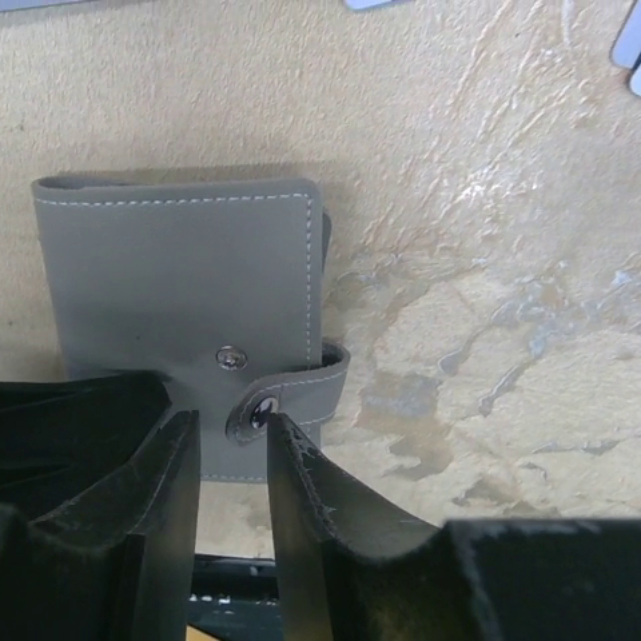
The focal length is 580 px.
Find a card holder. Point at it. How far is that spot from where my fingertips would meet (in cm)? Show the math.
Where the fingertips would meet: pixel (233, 431), depth ≈ 14.8 cm
Card holder: pixel (184, 263), depth ≈ 15.4 cm
Forward = object depth - fingertip depth = 15.4 - 14.8 = 0.6 cm
Right of the fingertips ≈ -1.3 cm
Down from the fingertips ≈ -4.3 cm
Total distance = √(forward² + right² + down²) = √(0.6² + (-1.3)² + (-4.3)²) = 4.5 cm
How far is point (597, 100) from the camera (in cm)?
13.5
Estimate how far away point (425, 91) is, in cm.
13.8
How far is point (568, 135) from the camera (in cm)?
14.0
